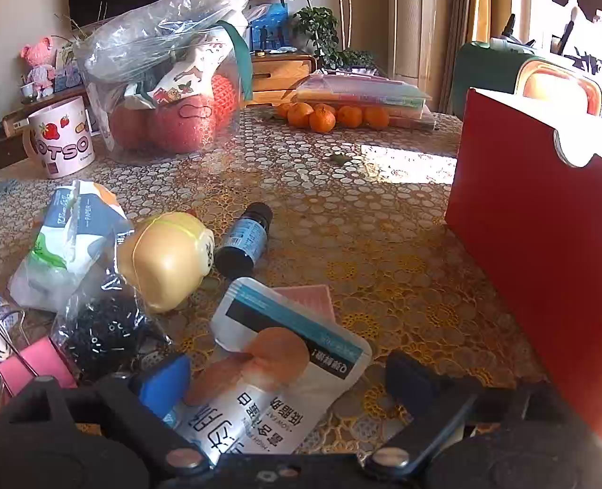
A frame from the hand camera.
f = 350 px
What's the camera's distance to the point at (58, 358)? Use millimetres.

Approximately 132 millimetres.

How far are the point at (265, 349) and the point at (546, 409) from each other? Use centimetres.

About 11.2 centimetres apart.

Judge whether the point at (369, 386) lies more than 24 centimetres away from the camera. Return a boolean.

false

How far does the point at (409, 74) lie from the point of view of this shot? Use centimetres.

The depth is 149.9 centimetres.

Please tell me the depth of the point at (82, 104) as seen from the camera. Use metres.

It's 0.375 metres away.

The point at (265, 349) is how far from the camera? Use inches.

Depth: 5.7 inches.

